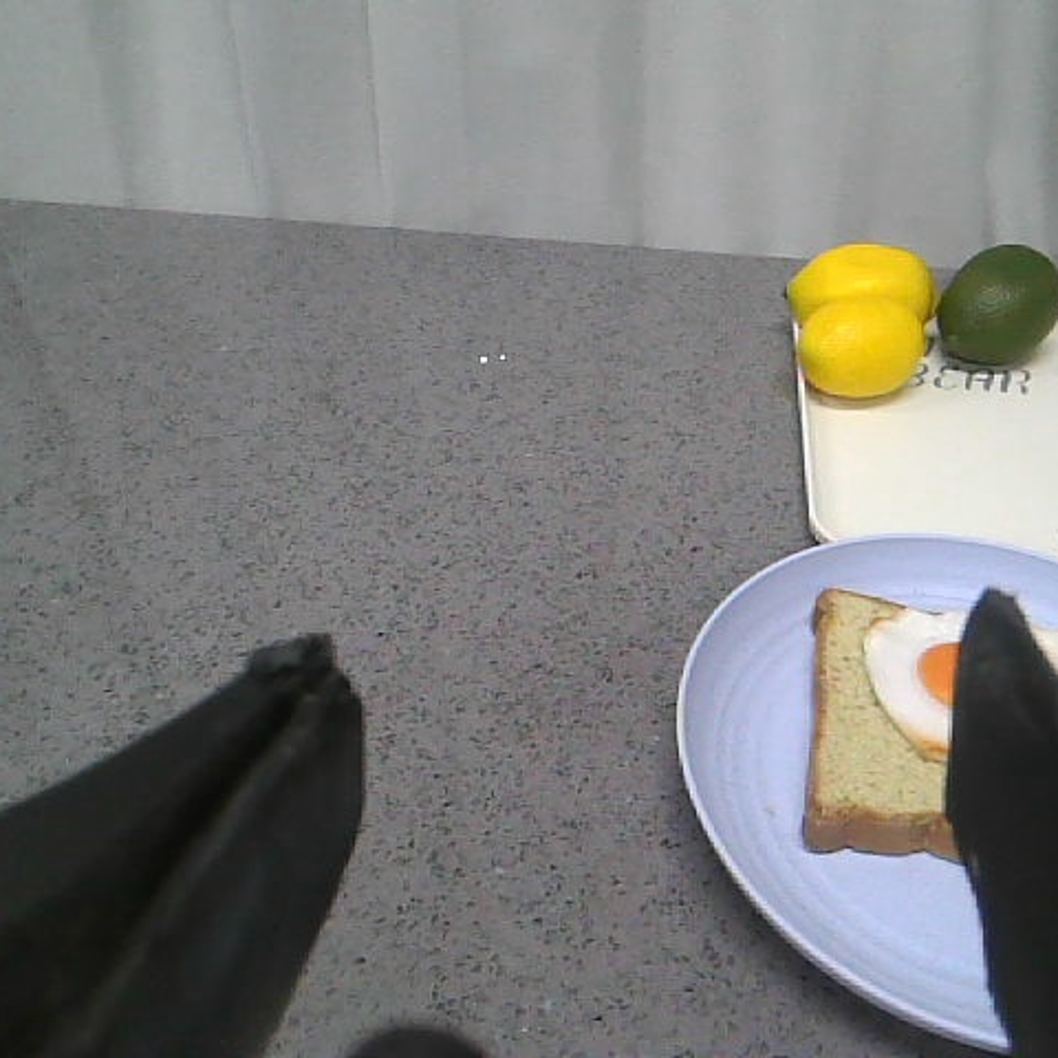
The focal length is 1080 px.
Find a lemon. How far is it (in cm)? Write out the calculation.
Position in the image: (862, 347)
Opposite edges: (799, 348), (924, 348)
Apparent size = 924 - 799 = 125 px
Actual size: about 7.0 cm
Distance from the camera = focal length * actual size / apparent size = 1080 * 7.0 / 125 = 60.5 cm
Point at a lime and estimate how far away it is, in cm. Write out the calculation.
Position in the image: (1003, 298)
Opposite edges: (952, 353), (1047, 258)
Apparent size = sqrt((1047 - 952)^2 + (353 - 258)^2) = 134 px
Actual size: about 7.7 cm
Distance from the camera = focal length * actual size / apparent size = 1080 * 7.7 / 134 = 62.1 cm
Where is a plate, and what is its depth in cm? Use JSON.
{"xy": [887, 924], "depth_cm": 35.2}
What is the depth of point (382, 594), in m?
0.468
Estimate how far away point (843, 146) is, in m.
0.741
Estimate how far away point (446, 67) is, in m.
0.713
